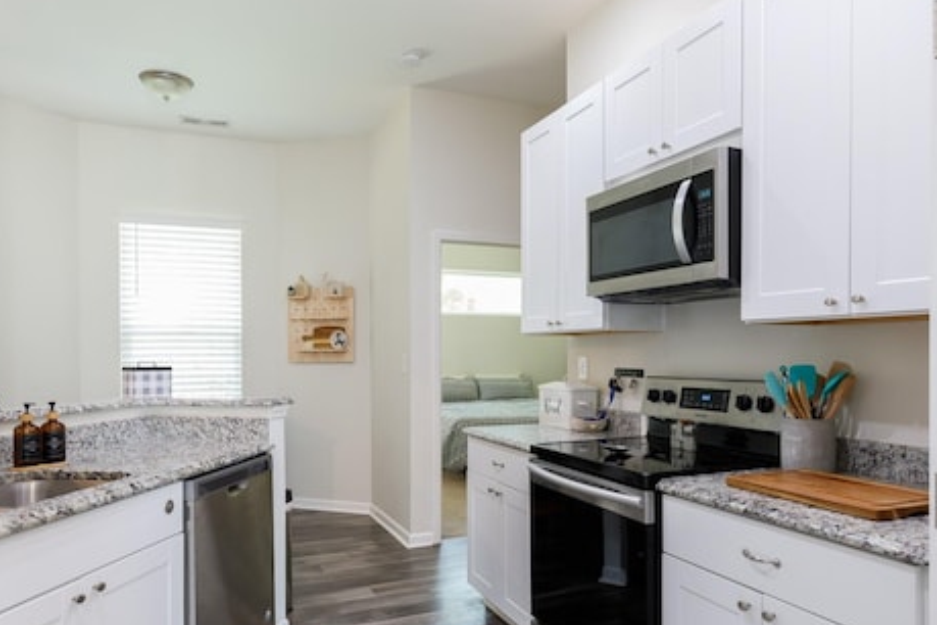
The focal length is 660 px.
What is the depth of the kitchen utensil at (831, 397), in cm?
194.4
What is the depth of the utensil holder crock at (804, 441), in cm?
193.8
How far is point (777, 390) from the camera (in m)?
2.06
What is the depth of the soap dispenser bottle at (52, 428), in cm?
227.7
